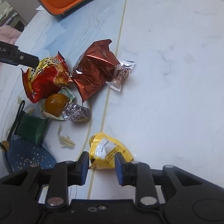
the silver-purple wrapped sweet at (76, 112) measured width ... 2.6 cm
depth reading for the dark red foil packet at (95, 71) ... 23.2 cm
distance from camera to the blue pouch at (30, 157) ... 27.1 cm
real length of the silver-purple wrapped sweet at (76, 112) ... 4.3 cm
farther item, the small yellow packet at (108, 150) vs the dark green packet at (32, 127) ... the dark green packet
